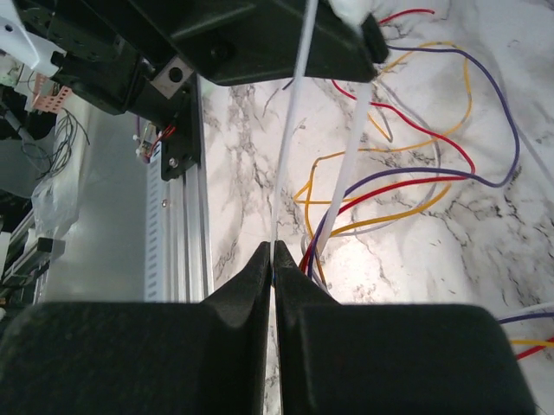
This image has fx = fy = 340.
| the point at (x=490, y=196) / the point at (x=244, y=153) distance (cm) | 21 |
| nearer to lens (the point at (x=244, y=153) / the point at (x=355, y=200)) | point at (x=355, y=200) |
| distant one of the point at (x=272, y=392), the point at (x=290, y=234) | point at (x=290, y=234) |
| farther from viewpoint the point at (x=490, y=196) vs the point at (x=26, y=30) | point at (x=26, y=30) |
